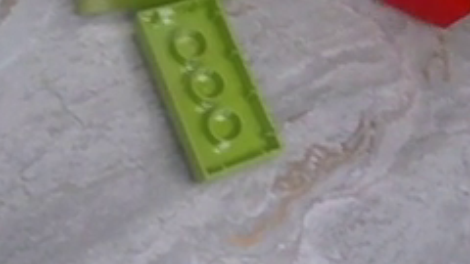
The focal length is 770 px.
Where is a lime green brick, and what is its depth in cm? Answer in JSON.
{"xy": [228, 133], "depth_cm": 27.1}
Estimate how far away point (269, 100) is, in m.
0.291
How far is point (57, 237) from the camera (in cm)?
24.6
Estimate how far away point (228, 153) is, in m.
0.268
